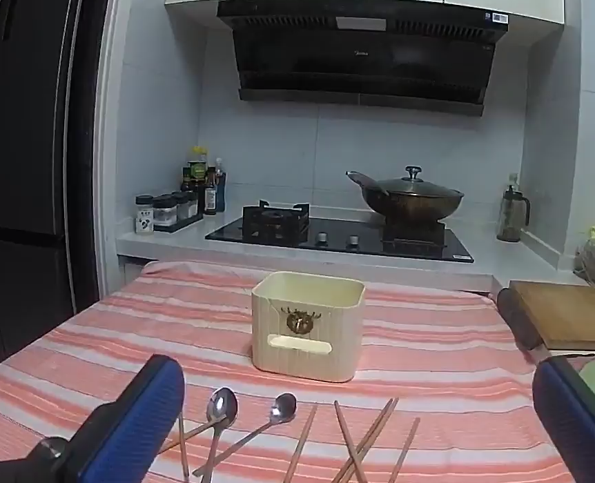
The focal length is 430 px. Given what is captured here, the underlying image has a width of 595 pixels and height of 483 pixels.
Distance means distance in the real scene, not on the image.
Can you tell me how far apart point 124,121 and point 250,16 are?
49.3 centimetres

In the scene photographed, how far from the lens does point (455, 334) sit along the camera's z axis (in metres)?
0.76

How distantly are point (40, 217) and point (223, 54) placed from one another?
93.9 cm

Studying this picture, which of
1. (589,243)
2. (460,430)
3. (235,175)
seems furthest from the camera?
(235,175)

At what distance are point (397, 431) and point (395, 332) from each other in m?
0.30

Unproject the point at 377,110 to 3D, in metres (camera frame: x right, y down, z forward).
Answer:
(0.290, -0.488, 1.509)

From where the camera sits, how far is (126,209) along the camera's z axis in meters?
1.21

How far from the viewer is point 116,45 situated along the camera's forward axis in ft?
3.31

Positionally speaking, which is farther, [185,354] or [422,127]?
[422,127]

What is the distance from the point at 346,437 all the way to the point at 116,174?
969mm

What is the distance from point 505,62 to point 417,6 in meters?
0.54

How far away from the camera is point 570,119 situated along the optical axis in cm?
97.6

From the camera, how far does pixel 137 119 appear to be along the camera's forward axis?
1195 mm

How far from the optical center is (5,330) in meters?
1.30

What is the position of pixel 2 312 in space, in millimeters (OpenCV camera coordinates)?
(-1110, 266, 1285)

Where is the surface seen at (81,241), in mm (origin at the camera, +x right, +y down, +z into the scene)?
(-627, 2, 1115)

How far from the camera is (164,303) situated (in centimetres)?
87.6

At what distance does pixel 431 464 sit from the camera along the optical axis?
0.43 metres

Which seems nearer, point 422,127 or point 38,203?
point 38,203

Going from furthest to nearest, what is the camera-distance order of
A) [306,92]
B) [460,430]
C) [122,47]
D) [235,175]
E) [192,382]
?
1. [235,175]
2. [306,92]
3. [122,47]
4. [192,382]
5. [460,430]

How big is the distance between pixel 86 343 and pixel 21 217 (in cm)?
77.6

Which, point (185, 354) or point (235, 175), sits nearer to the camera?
point (185, 354)

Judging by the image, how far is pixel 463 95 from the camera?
1.34 metres
